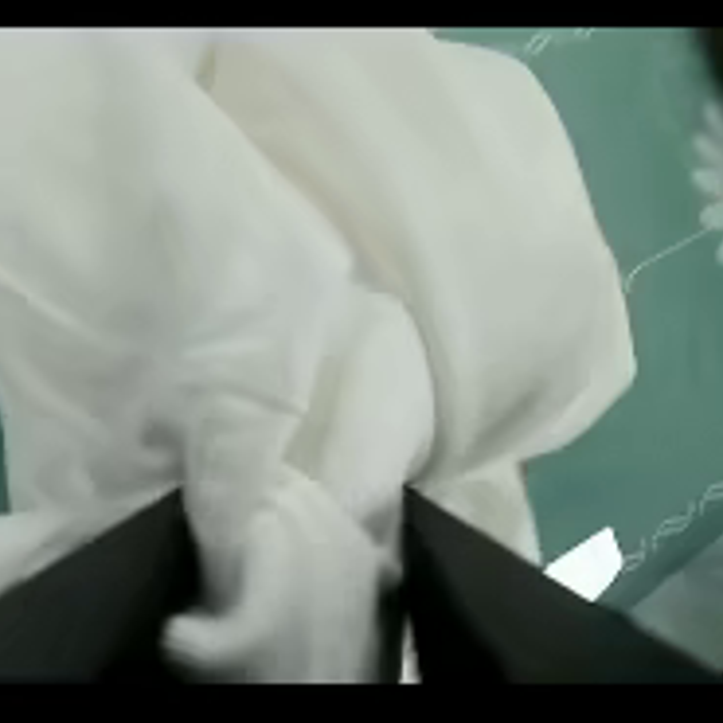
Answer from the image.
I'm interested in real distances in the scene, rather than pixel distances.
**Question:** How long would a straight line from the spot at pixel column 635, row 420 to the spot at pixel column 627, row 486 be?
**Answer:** 3.0cm

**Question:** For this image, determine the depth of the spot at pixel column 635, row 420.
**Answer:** 42.8cm

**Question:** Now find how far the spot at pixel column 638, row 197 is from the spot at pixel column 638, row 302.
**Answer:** 4.9cm

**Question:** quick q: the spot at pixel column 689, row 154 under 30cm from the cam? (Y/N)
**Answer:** N

